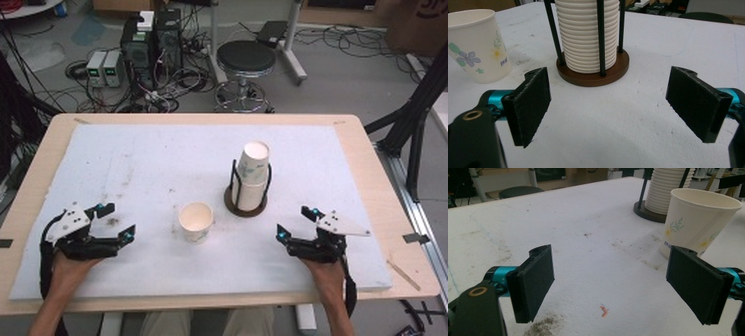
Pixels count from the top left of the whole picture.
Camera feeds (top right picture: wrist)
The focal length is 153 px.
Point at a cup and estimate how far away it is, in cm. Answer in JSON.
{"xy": [475, 45], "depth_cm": 17.8}
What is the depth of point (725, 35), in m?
0.283
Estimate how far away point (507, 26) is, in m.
0.395
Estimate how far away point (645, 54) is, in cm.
24.6
